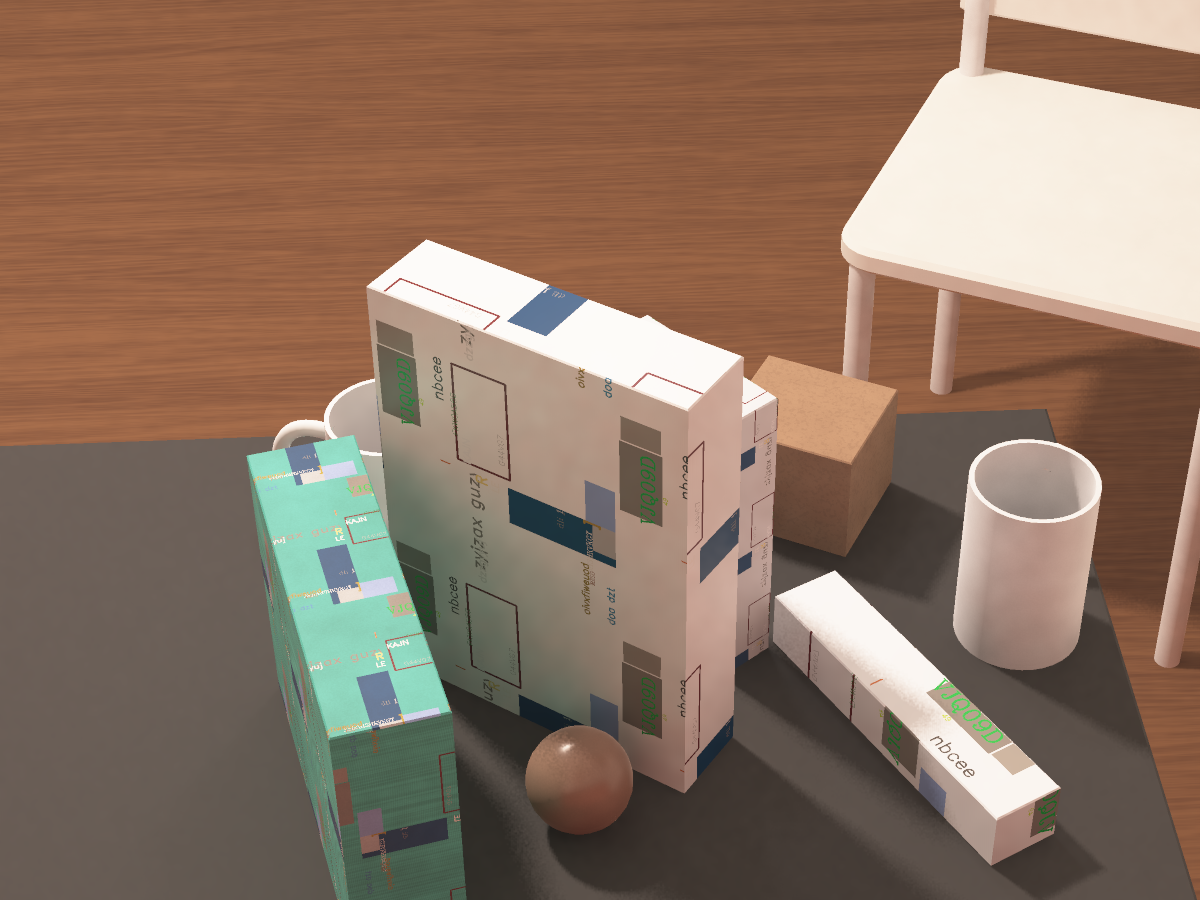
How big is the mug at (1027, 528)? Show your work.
True span ≈ 13.1 cm
Edges: (1006, 668), (1041, 440)
Span in the image = sqrt((1041 - 1006)^2 + (668 - 440)^2) = 231 px
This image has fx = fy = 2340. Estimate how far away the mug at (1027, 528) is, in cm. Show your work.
Depth = focal length * true span / span in the image = 2340 * 13.1 / 231 = 132.7 cm
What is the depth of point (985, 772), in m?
1.22
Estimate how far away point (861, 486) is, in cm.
139.5
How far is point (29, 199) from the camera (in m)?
3.37
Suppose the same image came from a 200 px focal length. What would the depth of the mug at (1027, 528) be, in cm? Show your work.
Depth = focal length * true span / span in the image = 200 * 13.1 / 231 = 11.3 cm
